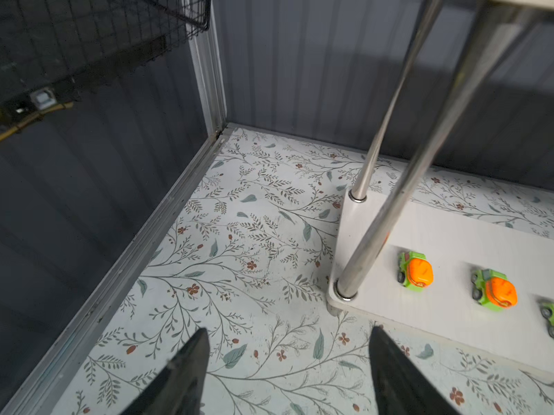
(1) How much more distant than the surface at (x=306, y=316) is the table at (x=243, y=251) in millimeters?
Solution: 60 millimetres
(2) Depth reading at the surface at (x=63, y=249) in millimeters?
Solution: 333 millimetres
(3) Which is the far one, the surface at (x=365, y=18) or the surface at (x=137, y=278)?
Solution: the surface at (x=365, y=18)
